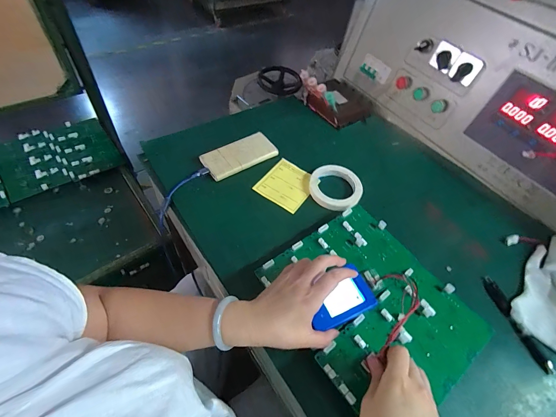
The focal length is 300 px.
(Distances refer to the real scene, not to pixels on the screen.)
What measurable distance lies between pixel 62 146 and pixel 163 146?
0.451m

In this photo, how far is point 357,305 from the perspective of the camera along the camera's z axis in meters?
0.409

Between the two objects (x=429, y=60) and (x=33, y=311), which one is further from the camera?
(x=429, y=60)

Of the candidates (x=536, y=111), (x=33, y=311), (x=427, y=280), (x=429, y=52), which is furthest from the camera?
(x=429, y=52)

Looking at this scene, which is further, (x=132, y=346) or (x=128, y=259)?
(x=128, y=259)

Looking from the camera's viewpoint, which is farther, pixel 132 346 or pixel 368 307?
pixel 368 307

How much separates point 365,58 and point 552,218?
532 mm

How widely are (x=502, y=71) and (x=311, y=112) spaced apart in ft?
1.248

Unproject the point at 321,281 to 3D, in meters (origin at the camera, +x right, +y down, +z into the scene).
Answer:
(0.053, 0.090, 0.365)

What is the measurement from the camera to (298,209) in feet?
1.837

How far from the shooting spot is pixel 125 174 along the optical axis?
2.728 feet

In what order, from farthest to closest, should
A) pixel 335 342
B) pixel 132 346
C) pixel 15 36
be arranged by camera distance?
pixel 15 36, pixel 335 342, pixel 132 346

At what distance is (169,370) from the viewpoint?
28.3 centimetres

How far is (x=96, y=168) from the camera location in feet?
2.707

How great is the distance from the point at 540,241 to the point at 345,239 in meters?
0.371

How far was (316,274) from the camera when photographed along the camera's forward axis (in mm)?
377

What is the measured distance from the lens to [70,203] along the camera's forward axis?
0.785 m

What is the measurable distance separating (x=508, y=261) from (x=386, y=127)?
1.253 feet

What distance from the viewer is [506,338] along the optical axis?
0.453m

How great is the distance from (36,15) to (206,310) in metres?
0.796

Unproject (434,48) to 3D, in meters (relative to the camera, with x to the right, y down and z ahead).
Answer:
(0.325, -0.333, 0.616)

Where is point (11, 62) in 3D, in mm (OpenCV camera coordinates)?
(-654, -359, 727)

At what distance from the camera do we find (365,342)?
402mm
